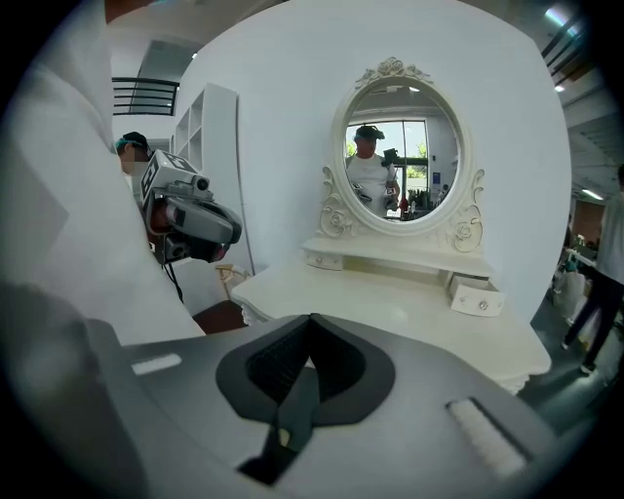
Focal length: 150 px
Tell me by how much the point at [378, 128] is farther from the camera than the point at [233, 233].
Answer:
32.6 cm.
